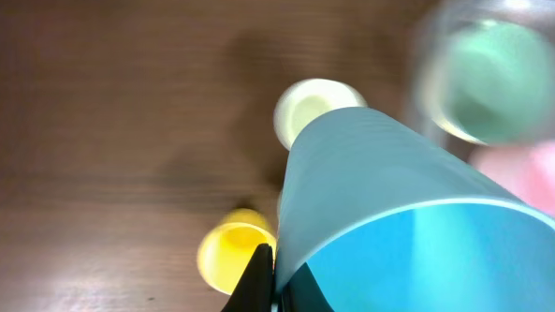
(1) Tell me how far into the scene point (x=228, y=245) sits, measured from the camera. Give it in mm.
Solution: Maybe 355mm.
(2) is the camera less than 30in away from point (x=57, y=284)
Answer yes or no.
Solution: yes
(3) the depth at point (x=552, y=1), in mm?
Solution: It's 277mm away.
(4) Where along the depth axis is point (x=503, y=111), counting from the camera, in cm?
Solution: The camera is 33.8cm from point (x=503, y=111).
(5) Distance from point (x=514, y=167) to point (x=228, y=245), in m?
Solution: Roughly 0.318m.
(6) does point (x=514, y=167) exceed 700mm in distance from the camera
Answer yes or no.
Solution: no
